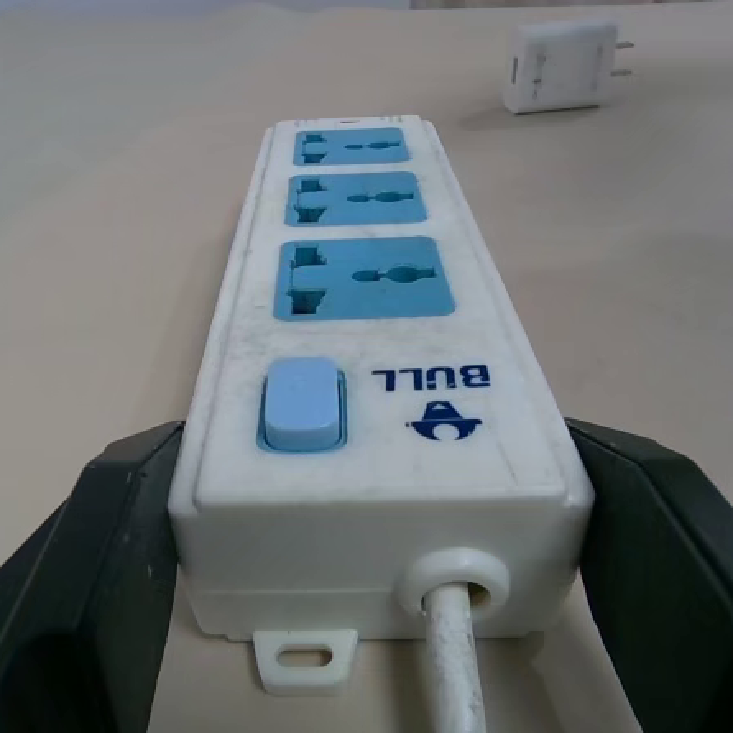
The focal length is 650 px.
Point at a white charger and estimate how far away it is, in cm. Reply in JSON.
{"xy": [566, 69], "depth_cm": 28.9}
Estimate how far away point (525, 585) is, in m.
0.091
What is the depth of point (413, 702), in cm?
9.5
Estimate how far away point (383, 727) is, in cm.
9.3
